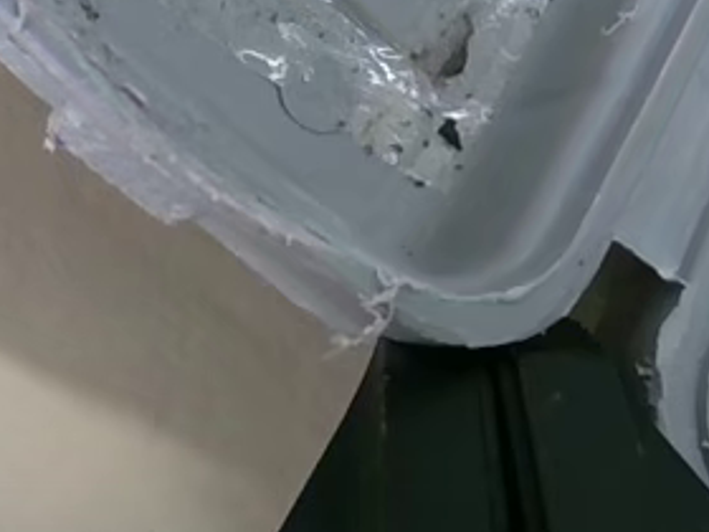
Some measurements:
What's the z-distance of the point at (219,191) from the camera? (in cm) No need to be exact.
7cm
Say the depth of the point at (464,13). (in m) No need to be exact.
0.11m
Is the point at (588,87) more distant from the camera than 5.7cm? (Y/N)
Y
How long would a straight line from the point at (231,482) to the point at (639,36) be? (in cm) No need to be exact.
6cm
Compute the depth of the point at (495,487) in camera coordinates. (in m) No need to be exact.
0.06m
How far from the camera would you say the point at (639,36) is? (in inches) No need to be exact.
4in
